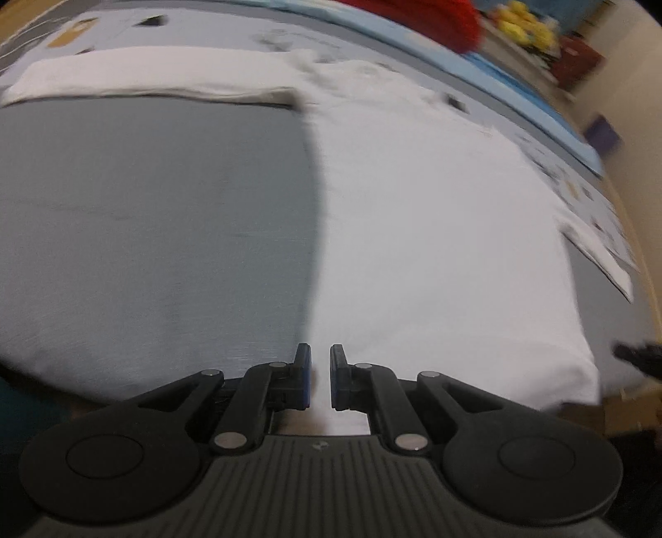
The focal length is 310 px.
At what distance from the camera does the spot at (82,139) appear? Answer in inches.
about 8.4 inches
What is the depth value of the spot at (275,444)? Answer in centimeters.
about 6.0 centimeters
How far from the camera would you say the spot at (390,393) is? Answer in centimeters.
about 8.6 centimeters
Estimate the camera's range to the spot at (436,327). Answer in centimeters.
about 25.3 centimeters
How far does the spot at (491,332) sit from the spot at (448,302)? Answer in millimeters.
about 62 millimeters
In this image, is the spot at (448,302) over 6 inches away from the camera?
yes
